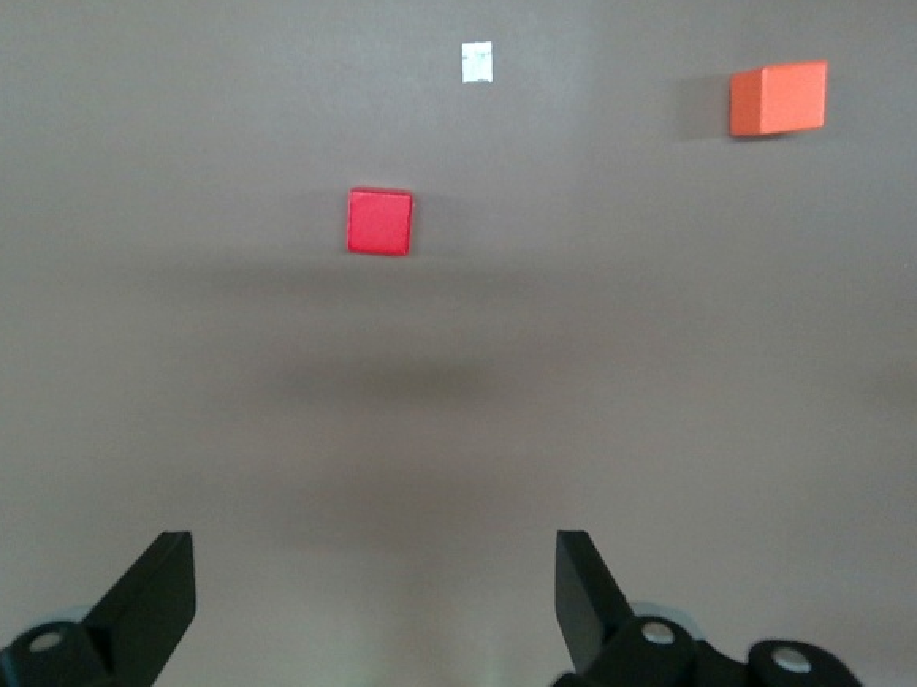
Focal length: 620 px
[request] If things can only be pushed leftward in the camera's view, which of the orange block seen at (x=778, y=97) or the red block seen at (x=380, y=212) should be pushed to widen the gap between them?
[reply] The red block
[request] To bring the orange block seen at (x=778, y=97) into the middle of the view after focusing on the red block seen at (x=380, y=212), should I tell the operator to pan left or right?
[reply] Right
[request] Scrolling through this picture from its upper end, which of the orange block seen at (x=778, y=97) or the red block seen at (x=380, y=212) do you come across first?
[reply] The orange block
